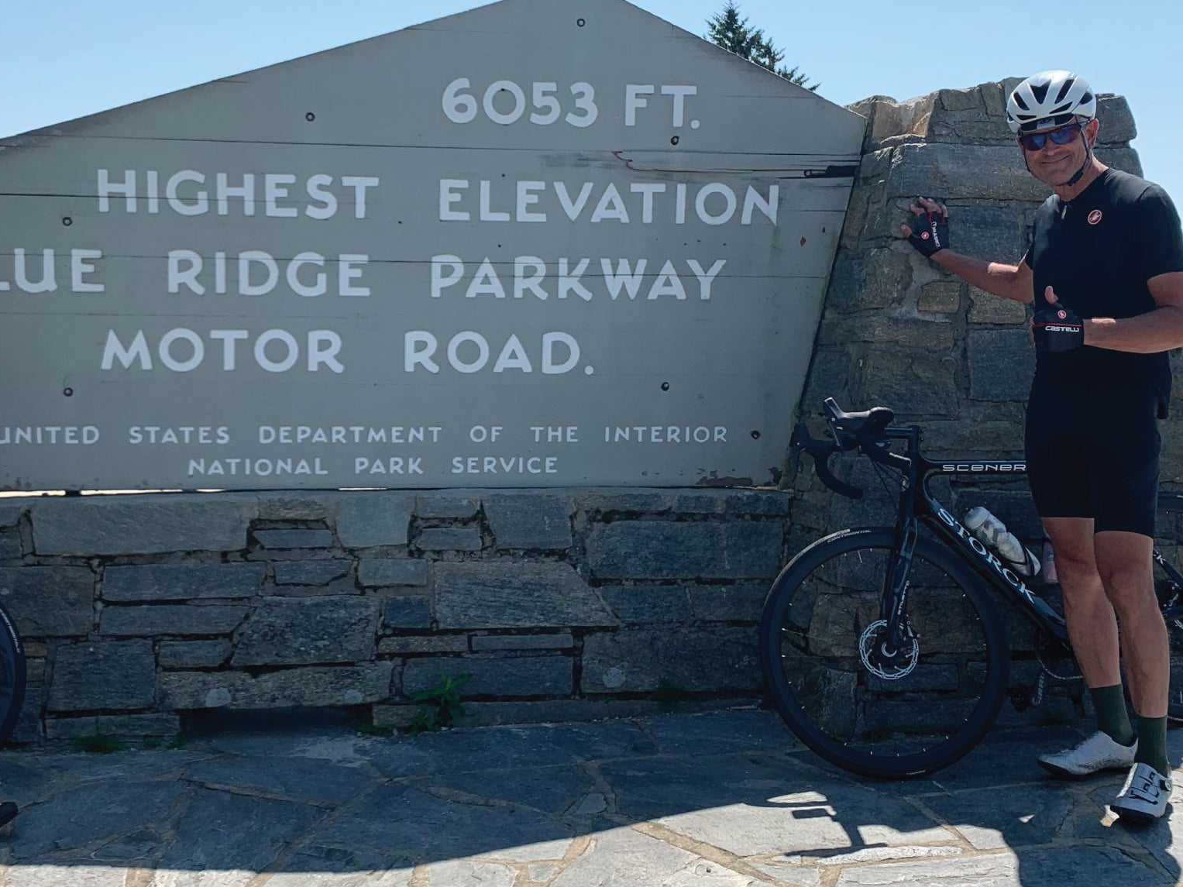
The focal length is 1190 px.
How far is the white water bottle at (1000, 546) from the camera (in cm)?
366.4
